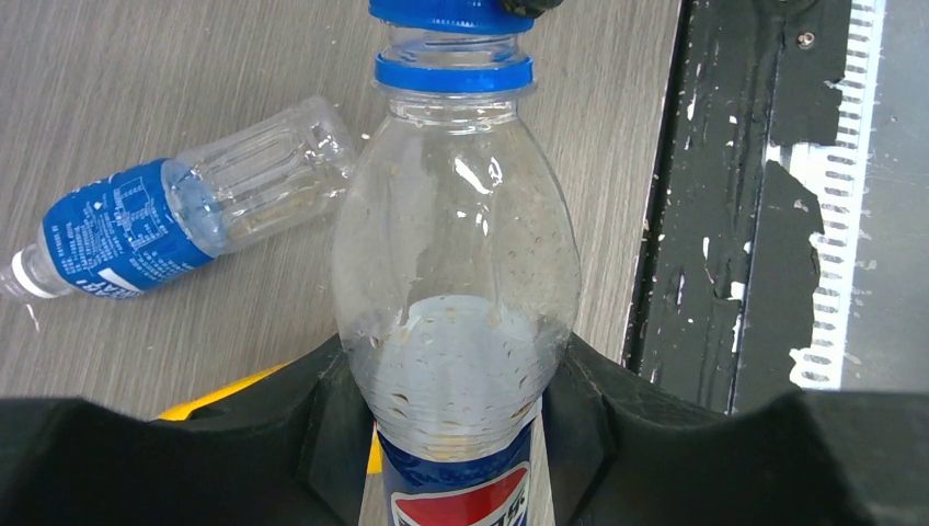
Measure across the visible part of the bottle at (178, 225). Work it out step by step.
Actual span: about 6.1 cm
Opposite edges: (154, 161), (195, 267)
Span in the image = sqrt((195 - 154)^2 + (267 - 161)^2) = 114 px
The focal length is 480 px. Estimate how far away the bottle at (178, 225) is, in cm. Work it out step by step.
Distance from the camera = focal length * actual span / span in the image = 480 * 6.1 / 114 = 25.7 cm
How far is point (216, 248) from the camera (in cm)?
26.4
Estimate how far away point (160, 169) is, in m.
0.25
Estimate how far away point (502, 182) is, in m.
0.09
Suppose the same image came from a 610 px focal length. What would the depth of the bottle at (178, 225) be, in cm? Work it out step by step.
Distance from the camera = focal length * actual span / span in the image = 610 * 6.1 / 114 = 32.6 cm
